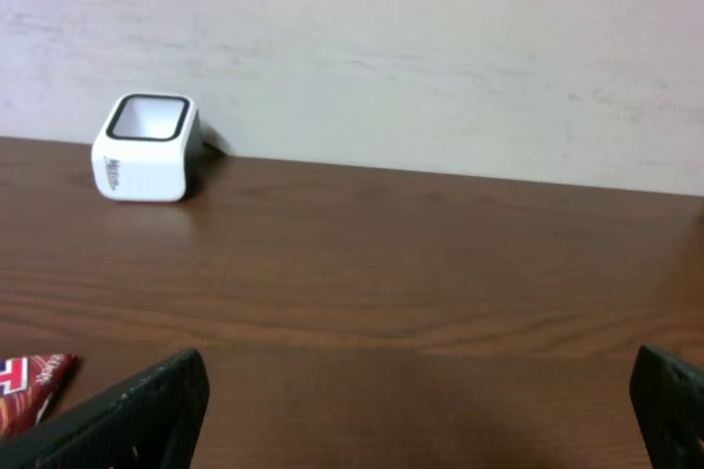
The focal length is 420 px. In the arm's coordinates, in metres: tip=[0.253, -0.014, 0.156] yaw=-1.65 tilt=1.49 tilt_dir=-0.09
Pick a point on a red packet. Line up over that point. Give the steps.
Red packet: pixel (33, 373)
Spot straight below the gripper: below the picture
Offset right in the picture ≈ -0.208 m
Offset up in the picture ≈ 0.103 m
Picture right, in the arm's axes = (cos(yaw), sin(yaw)) = (cos(-1.65), sin(-1.65)) = (-0.079, -0.997)
Picture up, in the arm's axes = (-sin(yaw), cos(yaw)) = (0.997, -0.079)
Move = offset right × picture right + offset up × picture up = -0.208 × (-0.079, -0.997) + 0.103 × (0.997, -0.079) = (0.119, 0.199) m
New position = tip + move = (0.253, -0.014) + (0.119, 0.199) = (0.372, 0.185) m
Distance to move = √(0.119² + 0.199²) = 0.232 m
Lined up before the move (within 0.02 m)? 0.232 ≥ 0.02, so no
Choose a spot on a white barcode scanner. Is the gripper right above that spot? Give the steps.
White barcode scanner: pixel (149, 141)
Spot straight below the gripper: below the picture
Offset right in the picture ≈ -0.264 m
Offset up in the picture ≈ 0.348 m
Picture right, in the arm's axes = (cos(yaw), sin(yaw)) = (cos(-1.65), sin(-1.65)) = (-0.079, -0.997)
Picture up, in the arm's axes = (-sin(yaw), cos(yaw)) = (0.997, -0.079)
Move = offset right × picture right + offset up × picture up = -0.264 × (-0.079, -0.997) + 0.348 × (0.997, -0.079) = (0.368, 0.236) m
New position = tip + move = (0.253, -0.014) + (0.368, 0.236) = (0.621, 0.222) m
Distance to move = √(0.368² + 0.236²) = 0.437 m
Lined up (within 0.02 m)? 0.437 ≥ 0.02, so no
